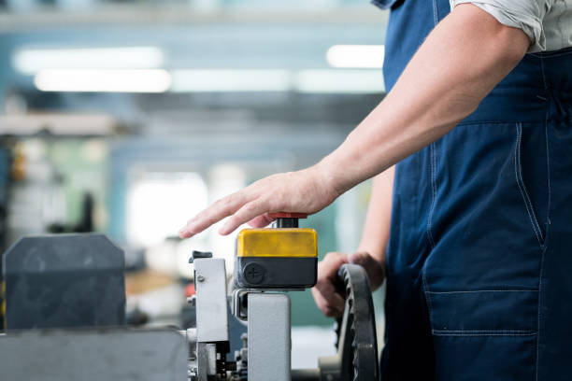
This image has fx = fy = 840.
Between the silver machine part seen at (211, 300) and the yellow emergency stop button housing seen at (277, 258), the distance is 89 mm.
The yellow emergency stop button housing appears at a camera distance of 931 mm.
The distance from the camera to the silver machine part seen at (211, 300) is 945 mm.
